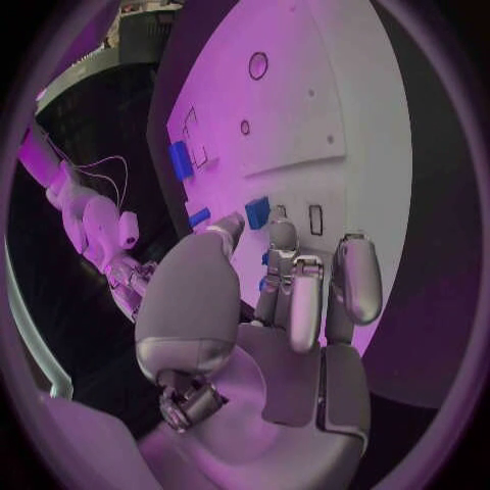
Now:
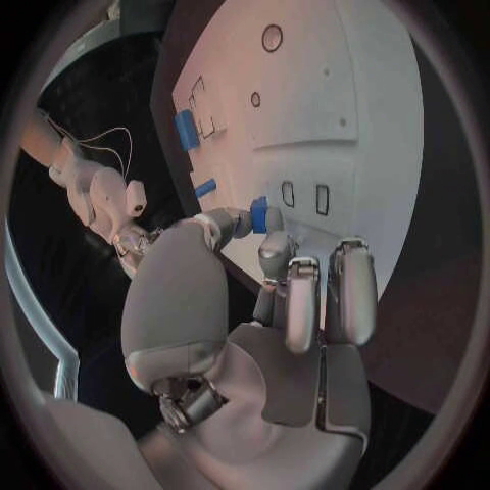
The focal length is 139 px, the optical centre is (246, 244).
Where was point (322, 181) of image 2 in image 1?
[314, 201]
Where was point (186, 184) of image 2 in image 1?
[181, 214]
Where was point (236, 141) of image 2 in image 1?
[228, 169]
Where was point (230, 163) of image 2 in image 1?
[223, 192]
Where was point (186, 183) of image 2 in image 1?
[181, 213]
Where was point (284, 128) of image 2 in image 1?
[274, 152]
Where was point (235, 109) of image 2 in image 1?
[226, 138]
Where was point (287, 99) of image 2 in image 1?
[275, 124]
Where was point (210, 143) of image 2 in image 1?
[203, 172]
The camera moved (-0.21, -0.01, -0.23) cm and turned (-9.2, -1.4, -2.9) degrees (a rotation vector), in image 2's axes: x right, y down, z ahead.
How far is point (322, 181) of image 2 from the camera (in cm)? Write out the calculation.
In image 1: (314, 201)
Lens distortion: too large to triangulate
Estimated depth ≈ 10.4 cm
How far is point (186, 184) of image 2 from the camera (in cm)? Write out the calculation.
In image 1: (181, 214)
Lens distortion: too large to triangulate
Estimated depth ≈ 41.0 cm
